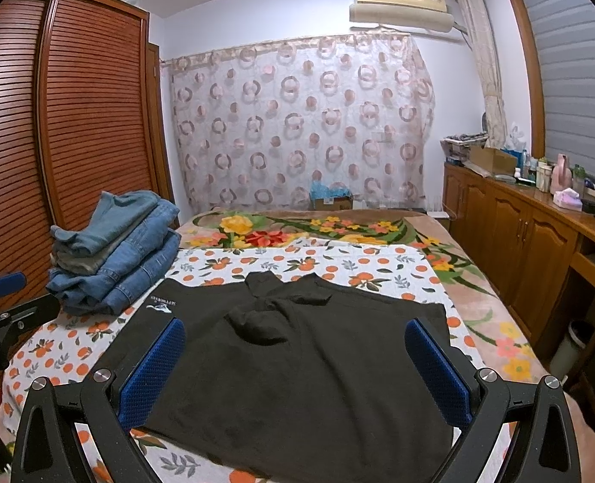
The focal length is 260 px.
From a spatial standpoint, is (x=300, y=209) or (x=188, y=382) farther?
(x=300, y=209)

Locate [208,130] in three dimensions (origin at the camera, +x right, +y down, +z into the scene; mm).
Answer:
(-751, -942, 2082)

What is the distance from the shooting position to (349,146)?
2.005m

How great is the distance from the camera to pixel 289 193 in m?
2.198

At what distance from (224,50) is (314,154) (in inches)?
47.98

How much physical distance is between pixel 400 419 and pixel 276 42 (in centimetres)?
237.4

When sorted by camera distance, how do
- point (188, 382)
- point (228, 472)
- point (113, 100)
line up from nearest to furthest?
1. point (228, 472)
2. point (188, 382)
3. point (113, 100)

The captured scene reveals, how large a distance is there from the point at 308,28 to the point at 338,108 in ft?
2.464

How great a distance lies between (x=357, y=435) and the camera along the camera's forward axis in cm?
16.9

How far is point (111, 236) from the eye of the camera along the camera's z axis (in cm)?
36.7

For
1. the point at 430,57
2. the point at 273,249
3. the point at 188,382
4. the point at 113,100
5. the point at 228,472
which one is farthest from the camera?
the point at 430,57

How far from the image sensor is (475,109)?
169.3 cm

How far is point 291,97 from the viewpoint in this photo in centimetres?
191.9

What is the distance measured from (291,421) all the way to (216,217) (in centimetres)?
139.6

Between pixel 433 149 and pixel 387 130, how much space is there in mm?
411

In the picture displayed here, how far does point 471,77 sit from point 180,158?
263.9cm

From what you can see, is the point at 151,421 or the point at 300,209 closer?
the point at 151,421

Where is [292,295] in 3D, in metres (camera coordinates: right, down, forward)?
(-0.006, 0.071, 0.355)

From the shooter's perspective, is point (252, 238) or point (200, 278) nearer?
point (200, 278)

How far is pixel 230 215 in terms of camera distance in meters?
1.497

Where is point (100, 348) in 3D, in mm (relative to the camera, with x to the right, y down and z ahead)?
(-259, 140, 266)

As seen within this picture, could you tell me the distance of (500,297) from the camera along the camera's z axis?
1.198m

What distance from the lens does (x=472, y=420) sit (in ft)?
0.162
